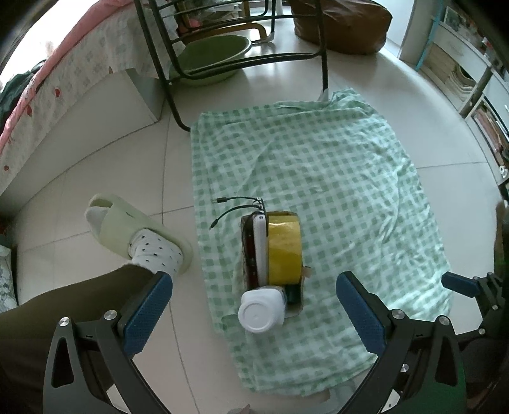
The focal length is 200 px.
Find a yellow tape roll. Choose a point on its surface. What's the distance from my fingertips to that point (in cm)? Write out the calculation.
Where the fingertips would meet: at (253, 267), depth ~ 13.1 cm
Yellow tape roll: at (285, 243), depth ~ 26.6 cm
Ahead = object depth - fingertip depth = 26.6 - 13.1 = 13.5 cm
Right of the fingertips ~ 4.3 cm
Down from the fingertips ~ 0.4 cm
Total distance = sqrt(ahead**2 + right**2 + down**2) = sqrt(13.5**2 + 4.3**2 + 0.4**2) = 14.2 cm
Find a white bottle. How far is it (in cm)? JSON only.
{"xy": [262, 309], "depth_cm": 18.2}
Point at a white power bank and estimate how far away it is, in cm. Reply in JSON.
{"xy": [258, 220], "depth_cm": 25.3}
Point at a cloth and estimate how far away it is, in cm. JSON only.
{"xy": [331, 163], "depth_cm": 44.6}
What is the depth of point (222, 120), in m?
0.494
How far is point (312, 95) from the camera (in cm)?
53.1
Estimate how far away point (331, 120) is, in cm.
48.0
